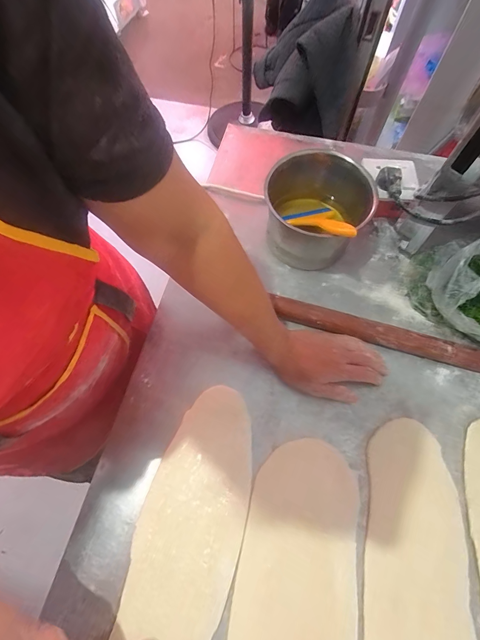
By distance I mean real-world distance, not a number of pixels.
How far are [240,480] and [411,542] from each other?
20.0cm

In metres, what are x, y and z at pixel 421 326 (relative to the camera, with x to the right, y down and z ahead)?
(0.271, 0.008, 0.457)

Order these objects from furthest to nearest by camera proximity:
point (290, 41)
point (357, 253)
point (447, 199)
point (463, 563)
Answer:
point (290, 41), point (357, 253), point (447, 199), point (463, 563)

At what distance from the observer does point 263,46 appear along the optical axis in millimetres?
2103

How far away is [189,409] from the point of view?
0.413 m

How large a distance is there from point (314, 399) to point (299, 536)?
15.2 cm

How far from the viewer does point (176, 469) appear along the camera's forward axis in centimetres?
38.8

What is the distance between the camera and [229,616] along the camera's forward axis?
1.129ft

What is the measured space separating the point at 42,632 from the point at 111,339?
0.286 metres

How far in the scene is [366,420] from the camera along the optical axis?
411mm

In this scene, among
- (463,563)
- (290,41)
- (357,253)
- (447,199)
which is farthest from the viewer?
(290,41)

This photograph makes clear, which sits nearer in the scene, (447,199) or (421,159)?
(447,199)

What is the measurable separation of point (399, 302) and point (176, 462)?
0.389 m

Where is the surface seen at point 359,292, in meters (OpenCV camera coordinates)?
(0.189, -0.045, 0.482)

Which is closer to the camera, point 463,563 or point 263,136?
point 463,563

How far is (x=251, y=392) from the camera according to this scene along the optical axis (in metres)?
0.427

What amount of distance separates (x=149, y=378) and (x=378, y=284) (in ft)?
1.222

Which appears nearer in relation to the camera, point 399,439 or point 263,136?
point 399,439

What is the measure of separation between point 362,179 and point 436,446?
37.5cm

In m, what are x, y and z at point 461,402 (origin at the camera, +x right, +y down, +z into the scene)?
(0.298, 0.110, 0.419)

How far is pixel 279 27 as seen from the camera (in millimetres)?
1818

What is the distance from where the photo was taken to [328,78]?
1.809 feet

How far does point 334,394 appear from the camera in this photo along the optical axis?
0.397 metres
